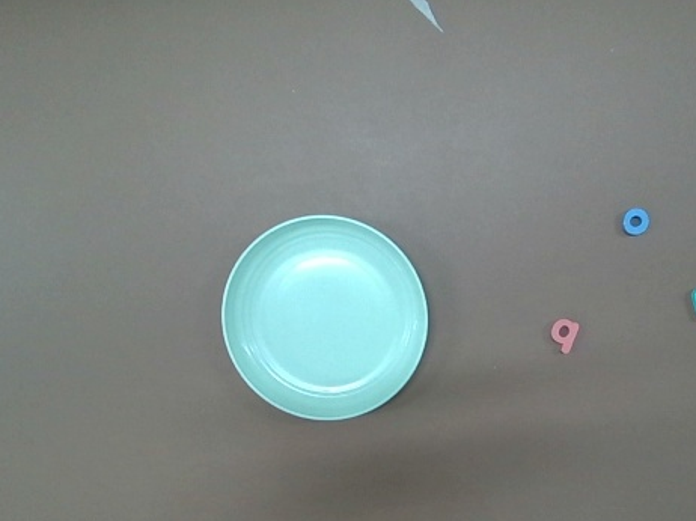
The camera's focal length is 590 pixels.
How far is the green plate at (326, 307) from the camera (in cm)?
56.7
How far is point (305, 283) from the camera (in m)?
0.57
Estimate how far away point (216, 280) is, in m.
0.58
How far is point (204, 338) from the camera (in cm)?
58.9
